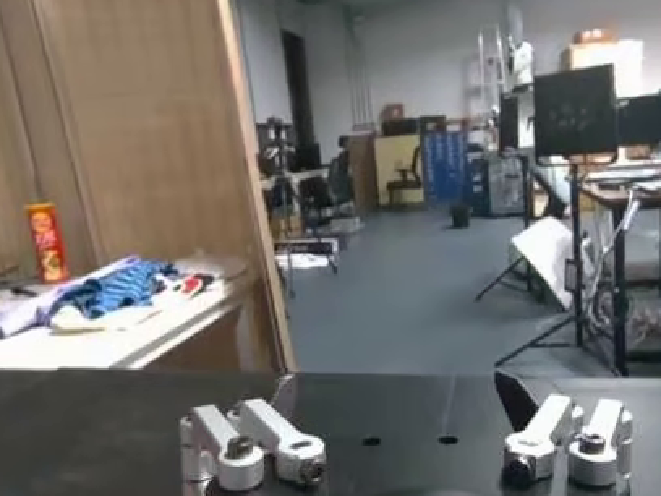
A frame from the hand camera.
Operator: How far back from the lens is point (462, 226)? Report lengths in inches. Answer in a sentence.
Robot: The camera sees point (462, 226) at a depth of 231.7 inches.
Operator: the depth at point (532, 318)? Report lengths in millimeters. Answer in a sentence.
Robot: The camera sees point (532, 318) at a depth of 2933 millimeters.
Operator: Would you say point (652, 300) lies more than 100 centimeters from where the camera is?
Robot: yes
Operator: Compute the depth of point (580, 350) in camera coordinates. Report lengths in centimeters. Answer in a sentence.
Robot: The distance between the lens and point (580, 350) is 235.3 centimeters.
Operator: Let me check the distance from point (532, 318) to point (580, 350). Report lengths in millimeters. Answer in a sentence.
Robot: Point (532, 318) and point (580, 350) are 584 millimeters apart.
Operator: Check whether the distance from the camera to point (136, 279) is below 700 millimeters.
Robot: no
